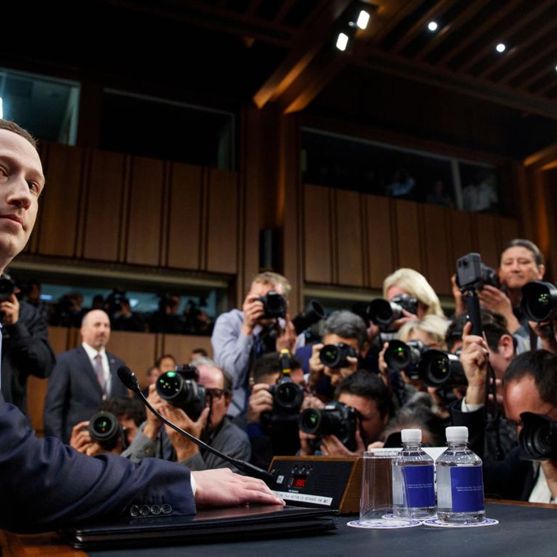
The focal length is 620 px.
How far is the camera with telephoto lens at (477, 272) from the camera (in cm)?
200.2
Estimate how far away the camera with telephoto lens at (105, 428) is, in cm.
227.3
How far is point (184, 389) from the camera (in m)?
1.924
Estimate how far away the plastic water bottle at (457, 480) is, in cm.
88.3
